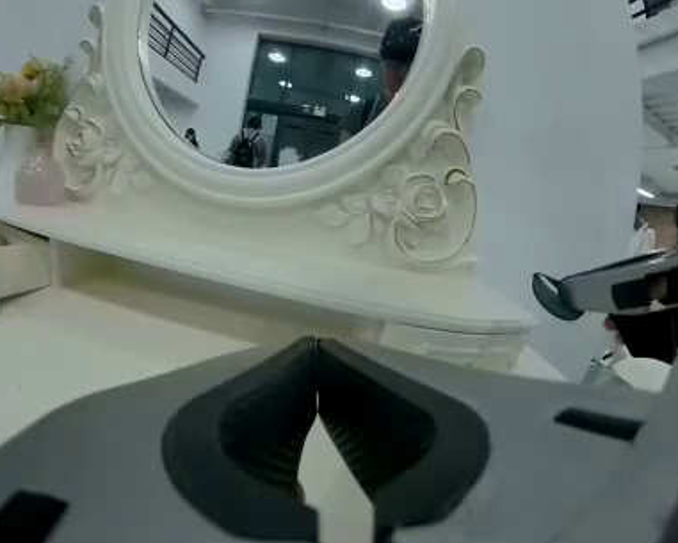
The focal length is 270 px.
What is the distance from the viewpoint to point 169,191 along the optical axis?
1.010 ft

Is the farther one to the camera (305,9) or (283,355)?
(305,9)

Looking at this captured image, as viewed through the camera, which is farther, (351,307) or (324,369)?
(351,307)

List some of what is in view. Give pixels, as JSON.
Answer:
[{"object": "mirror", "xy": [282, 25]}]

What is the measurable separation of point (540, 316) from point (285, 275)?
48.3cm

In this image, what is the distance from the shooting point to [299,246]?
35.0 cm

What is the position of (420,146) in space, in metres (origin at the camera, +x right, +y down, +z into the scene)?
(0.109, -0.156, 0.315)

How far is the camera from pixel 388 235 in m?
0.350

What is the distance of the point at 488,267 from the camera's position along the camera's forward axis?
1.385 feet

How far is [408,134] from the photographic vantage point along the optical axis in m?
0.302

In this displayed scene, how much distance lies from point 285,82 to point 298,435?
3498 millimetres

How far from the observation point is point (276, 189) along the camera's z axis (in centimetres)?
31.1

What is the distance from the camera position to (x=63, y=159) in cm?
25.6

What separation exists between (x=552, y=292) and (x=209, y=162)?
394mm

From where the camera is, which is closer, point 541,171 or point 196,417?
point 196,417

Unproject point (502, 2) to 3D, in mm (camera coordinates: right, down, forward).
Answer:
(298, -426, 277)

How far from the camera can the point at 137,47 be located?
242 millimetres

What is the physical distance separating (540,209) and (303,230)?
397mm
